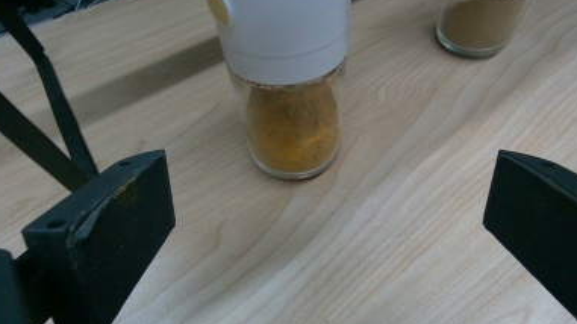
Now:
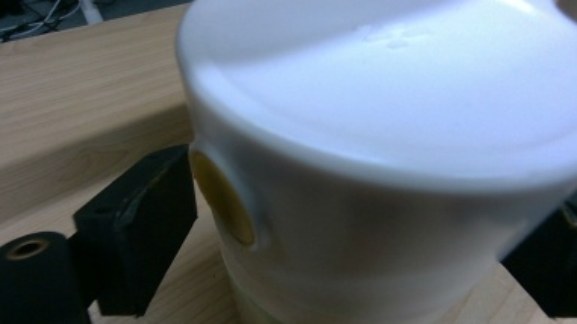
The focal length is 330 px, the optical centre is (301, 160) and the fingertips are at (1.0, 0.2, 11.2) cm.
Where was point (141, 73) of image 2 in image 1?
[171, 26]
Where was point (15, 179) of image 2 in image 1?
[102, 95]
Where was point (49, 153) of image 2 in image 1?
[119, 80]
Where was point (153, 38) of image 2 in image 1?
out of view
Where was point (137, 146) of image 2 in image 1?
[175, 70]
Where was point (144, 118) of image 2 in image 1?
[178, 53]
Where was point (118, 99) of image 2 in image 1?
[158, 44]
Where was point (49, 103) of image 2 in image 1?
[111, 53]
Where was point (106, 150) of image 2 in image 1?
[155, 74]
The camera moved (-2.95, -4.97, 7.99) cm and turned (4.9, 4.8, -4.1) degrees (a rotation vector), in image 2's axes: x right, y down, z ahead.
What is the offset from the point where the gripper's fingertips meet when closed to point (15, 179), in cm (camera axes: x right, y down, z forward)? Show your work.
Match in image 1: (102, 95)
Lens distortion: small
With the camera's turn undone = (102, 95) rotated by (-4.9, -4.8, 4.1) degrees = (70, 106)
Shift in y = 106 - 179 = -73 px
Pixels from centre = 106 - 160 = -54 px
Depth = (focal length × move down - pixels from centre × move ahead) / shift = (330 × (-4.97) - (-54) × 7.99) / (-73) = (-1640.1 - (-431.46)) / (-73) = -1208.64 / (-73) = 16.6 cm
Right of the camera ≈ -14.6 cm
Down from the camera ≈ 0.9 cm
From the fingertips = (right, down, depth) - fingertips = (-14.6, 0.9, 16.6) - (1.0, 0.2, 11.2) = (-15.6, 0.7, 5.4) cm
Between the fingers? no
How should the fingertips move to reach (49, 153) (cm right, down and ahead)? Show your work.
Match in image 1: (119, 80)
Lens distortion: small
With the camera's turn undone = (119, 80) rotated by (-4.9, -4.8, 4.1) degrees = (91, 92)
Shift in y = 92 - 153 = -61 px
Pixels from centre = 92 - 160 = -68 px
Depth = (focal length × move down - pixels from centre × move ahead) / shift = (330 × (-4.97) - (-68) × 7.99) / (-61) = (-1640.1 - (-543.32)) / (-61) = -1096.78 / (-61) = 18.0 cm
Right of the camera ≈ -13.9 cm
Down from the camera ≈ -0.4 cm
From the fingertips = (right, down, depth) - fingertips = (-13.9, -0.4, 18.0) - (1.0, 0.2, 11.2) = (-14.9, -0.6, 6.8) cm
Between the fingers? no
